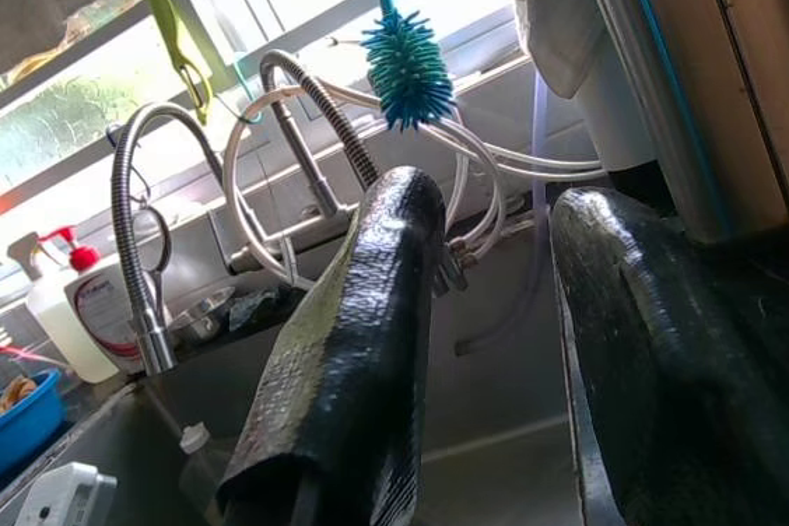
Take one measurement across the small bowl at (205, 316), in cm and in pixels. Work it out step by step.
True span ~ 3.9 cm
Endpoints: (196, 302), (218, 335)
Span in the image = sqrt((218 - 196)**2 + (335 - 302)**2) = 40 px
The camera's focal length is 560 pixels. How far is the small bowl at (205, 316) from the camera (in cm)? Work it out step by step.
Distance from the camera = focal length * true span / span in the image = 560 * 3.9 / 40 = 54.6 cm
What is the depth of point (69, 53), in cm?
65.7
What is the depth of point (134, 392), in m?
0.581
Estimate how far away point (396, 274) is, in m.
0.066
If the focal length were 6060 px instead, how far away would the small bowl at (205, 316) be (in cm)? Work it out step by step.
Distance from the camera = focal length * true span / span in the image = 6060 * 3.9 / 40 = 590.9 cm
